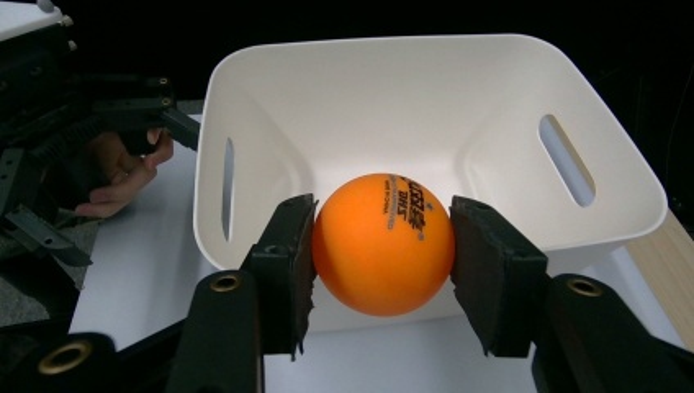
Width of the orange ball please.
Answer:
3.2 cm
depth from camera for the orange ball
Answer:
7.1 cm
